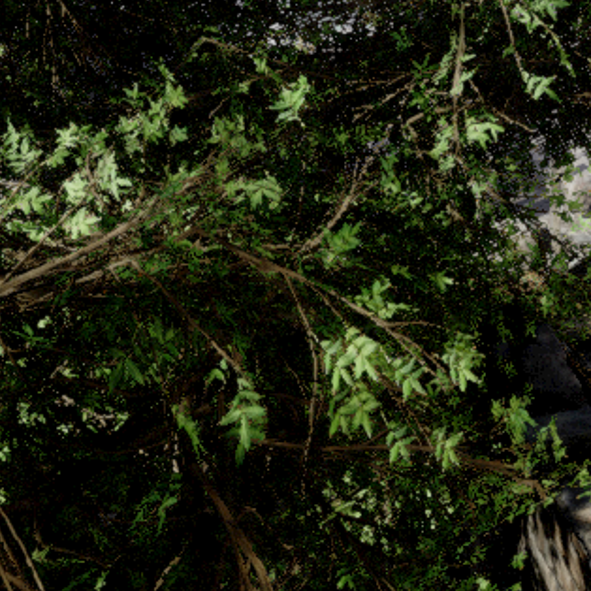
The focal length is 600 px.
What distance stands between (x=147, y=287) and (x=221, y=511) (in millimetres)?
473

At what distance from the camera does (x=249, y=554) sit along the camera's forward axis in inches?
46.4

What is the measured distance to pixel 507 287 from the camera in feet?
21.7

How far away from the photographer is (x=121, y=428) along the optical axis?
1.80 meters

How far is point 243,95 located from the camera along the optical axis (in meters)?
3.14

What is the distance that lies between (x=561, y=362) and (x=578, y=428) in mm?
1097

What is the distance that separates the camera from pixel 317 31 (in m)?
4.91

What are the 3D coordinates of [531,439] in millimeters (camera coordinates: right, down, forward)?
(1962, 1176, 4778)

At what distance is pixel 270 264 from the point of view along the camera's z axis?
127 centimetres

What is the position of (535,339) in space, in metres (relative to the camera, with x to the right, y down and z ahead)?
(2.58, 0.47, 6.13)

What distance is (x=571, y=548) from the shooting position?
4.28 meters

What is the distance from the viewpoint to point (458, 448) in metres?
1.50

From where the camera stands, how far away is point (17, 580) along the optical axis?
113 centimetres

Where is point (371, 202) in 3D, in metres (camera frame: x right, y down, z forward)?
(0.31, -0.37, 2.31)

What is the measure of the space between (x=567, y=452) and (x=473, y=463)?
12.4ft
